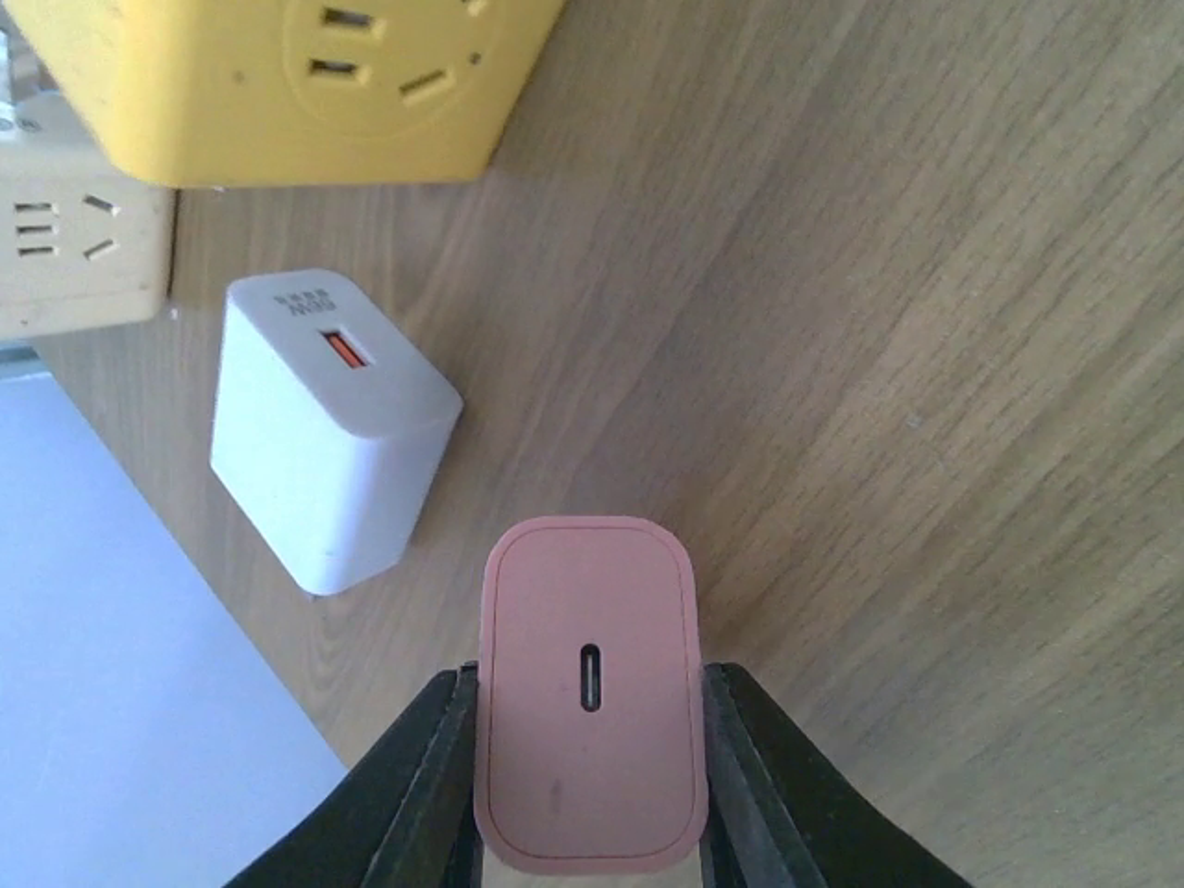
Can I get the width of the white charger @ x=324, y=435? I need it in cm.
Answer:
About 6 cm across.
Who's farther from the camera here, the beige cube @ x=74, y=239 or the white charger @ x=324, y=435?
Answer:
The beige cube is the more distant one.
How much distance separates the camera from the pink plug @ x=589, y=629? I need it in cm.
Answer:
Roughly 9 cm.
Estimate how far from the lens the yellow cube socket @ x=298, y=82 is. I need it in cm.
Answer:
9 cm from the camera.
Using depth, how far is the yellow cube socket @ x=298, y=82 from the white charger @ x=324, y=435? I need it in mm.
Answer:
approx 63 mm
